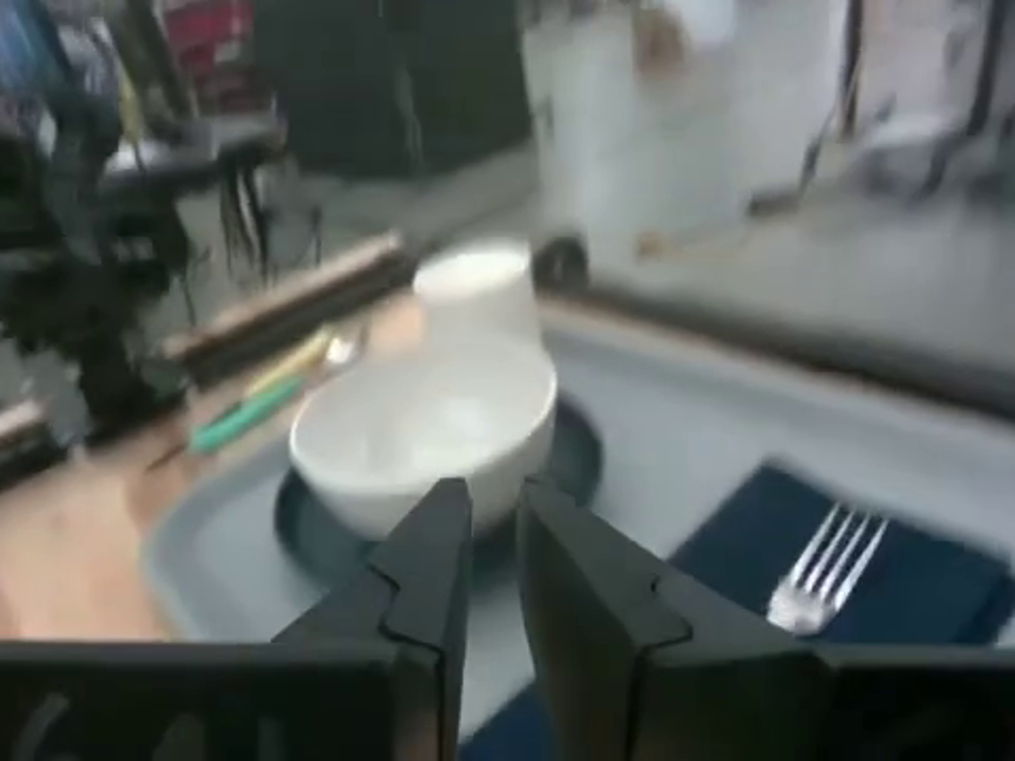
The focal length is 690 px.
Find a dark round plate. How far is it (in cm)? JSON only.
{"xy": [322, 542], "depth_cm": 39.2}
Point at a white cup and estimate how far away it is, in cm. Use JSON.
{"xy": [472, 284], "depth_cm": 48.1}
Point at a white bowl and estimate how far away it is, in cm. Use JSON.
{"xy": [434, 413], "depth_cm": 43.8}
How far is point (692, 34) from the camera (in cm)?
449.5
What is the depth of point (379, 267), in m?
0.78
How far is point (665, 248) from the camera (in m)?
2.79
